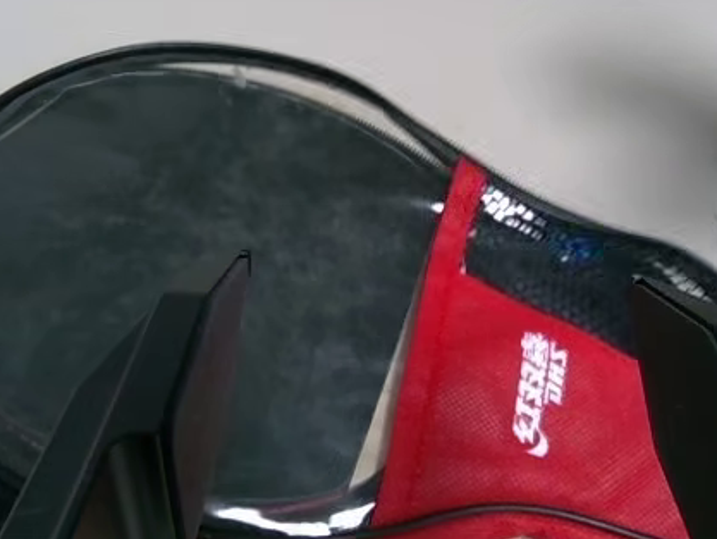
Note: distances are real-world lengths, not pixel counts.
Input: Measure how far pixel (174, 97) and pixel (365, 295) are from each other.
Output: ~8.6cm
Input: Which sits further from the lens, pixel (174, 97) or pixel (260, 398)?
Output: Pixel (174, 97)
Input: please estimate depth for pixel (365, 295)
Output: ~18.9cm
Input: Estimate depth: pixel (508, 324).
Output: ~19.2cm
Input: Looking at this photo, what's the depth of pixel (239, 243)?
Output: ~18.8cm
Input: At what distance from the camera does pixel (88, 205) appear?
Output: ~18.4cm
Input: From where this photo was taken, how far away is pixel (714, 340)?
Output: ~9.6cm
